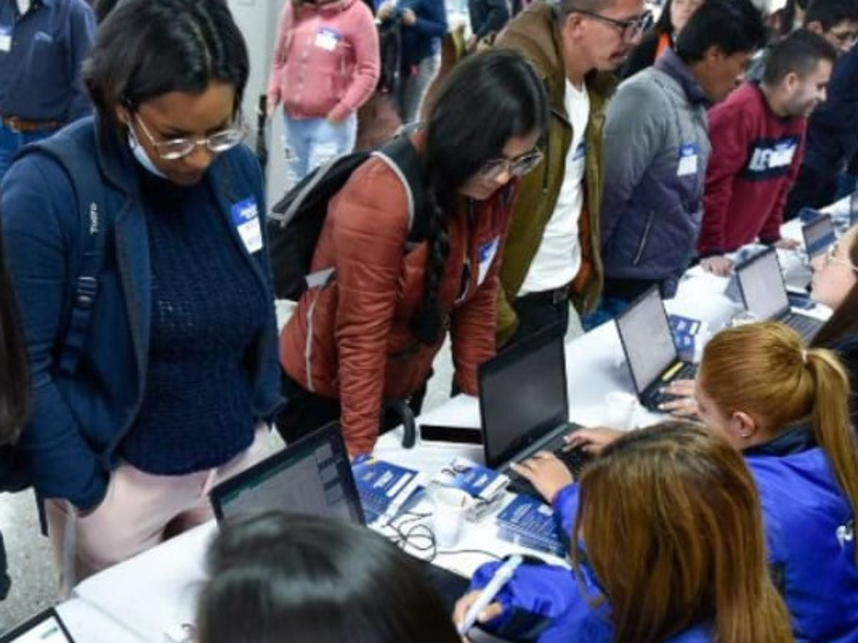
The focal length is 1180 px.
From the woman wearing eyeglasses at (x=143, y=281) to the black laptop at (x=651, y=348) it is 1.30 m.
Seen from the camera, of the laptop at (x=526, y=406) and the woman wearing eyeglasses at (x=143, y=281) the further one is the laptop.
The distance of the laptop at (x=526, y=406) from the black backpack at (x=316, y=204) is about 0.52 m.
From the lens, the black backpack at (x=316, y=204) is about 2.09 m away.
